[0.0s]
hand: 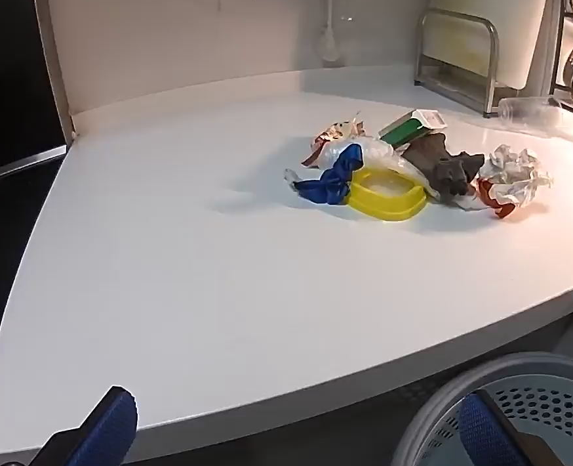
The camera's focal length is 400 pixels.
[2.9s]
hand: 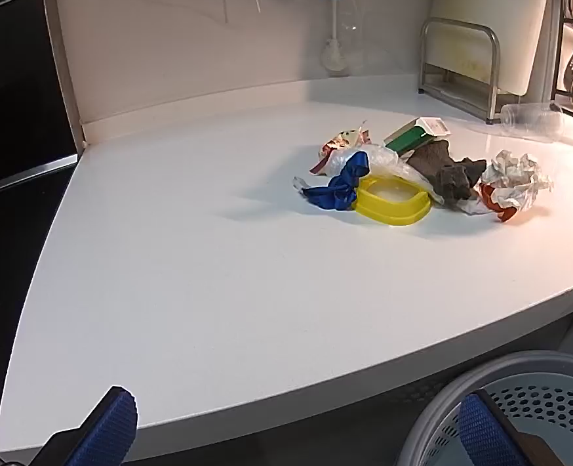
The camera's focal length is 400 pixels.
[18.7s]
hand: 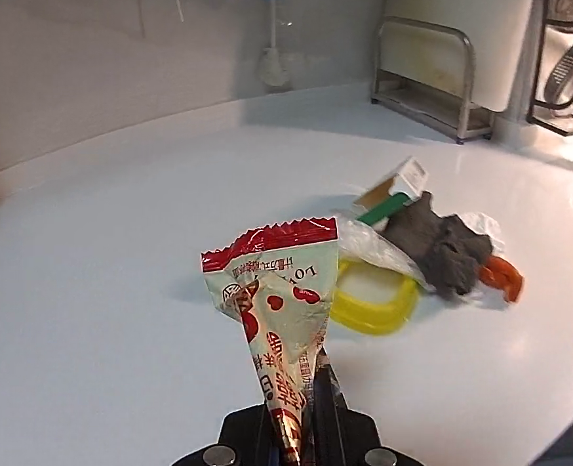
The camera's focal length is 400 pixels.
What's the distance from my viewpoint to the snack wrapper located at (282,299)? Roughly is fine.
~12cm
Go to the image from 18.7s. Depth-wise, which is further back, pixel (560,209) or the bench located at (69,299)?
pixel (560,209)
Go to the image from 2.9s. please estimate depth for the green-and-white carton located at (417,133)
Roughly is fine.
~38cm
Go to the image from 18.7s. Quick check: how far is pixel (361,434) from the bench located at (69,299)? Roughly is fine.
~30cm
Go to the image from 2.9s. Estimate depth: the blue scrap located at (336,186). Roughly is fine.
~38cm
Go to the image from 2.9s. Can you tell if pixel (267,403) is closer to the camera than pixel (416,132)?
yes
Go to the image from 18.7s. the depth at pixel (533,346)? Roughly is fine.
~25cm
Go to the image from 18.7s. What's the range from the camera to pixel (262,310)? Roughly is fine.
~12cm
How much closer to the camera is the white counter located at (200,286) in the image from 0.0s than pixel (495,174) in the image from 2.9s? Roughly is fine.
6cm
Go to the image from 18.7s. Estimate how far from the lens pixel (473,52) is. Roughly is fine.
~47cm
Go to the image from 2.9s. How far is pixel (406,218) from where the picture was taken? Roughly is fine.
~35cm
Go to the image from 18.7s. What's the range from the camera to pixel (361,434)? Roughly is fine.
~8cm
